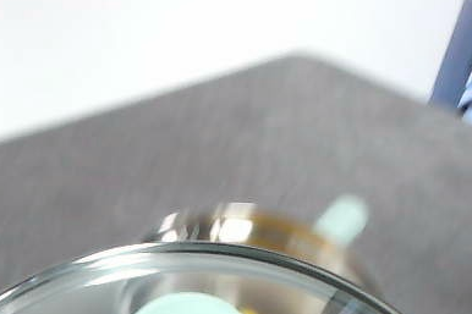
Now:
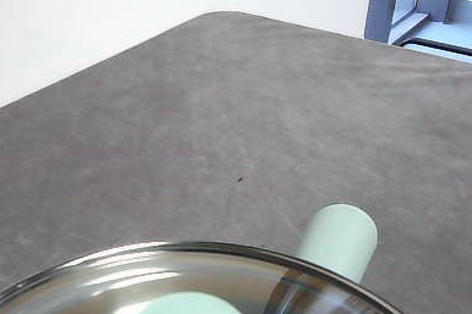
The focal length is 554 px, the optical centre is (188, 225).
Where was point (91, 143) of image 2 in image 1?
[188, 138]
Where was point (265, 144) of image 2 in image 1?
[317, 164]
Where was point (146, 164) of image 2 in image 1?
[226, 160]
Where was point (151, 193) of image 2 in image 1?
[226, 181]
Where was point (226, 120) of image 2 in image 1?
[291, 140]
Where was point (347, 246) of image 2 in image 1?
[345, 222]
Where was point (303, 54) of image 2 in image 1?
[364, 101]
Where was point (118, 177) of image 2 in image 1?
[204, 165]
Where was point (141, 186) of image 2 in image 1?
[220, 175]
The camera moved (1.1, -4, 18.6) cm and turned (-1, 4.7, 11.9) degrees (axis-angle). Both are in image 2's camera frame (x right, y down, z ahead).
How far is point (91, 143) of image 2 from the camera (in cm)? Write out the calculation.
Match in image 1: (188, 138)
Lens distortion: small
Without the rotation = (188, 138) rotated by (1, -4.7, -11.9) degrees = (124, 134)
Parallax in x = 124 - 91 = 33 px
Pixels from centre = 124 - 188 = -64 px
Depth = (focal length * move right - pixels from centre * move ahead) / parallax = (554 * 1.1 - (-64) * 18.6) / 33 = (609.4 - (-1190.4)) / 33 = 1799.8 / 33 = 54.5 cm
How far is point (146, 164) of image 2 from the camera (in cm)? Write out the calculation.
Match in image 1: (226, 160)
Lens distortion: small
Without the rotation = (226, 160) rotated by (1, -4.7, -11.9) degrees = (166, 149)
Parallax in x = 166 - 146 = 20 px
Pixels from centre = 166 - 188 = -22 px
Depth = (focal length * move right - pixels from centre * move ahead) / parallax = (554 * 1.1 - (-22) * 18.6) / 20 = (609.4 - (-409.2)) / 20 = 1018.6 / 20 = 50.9 cm
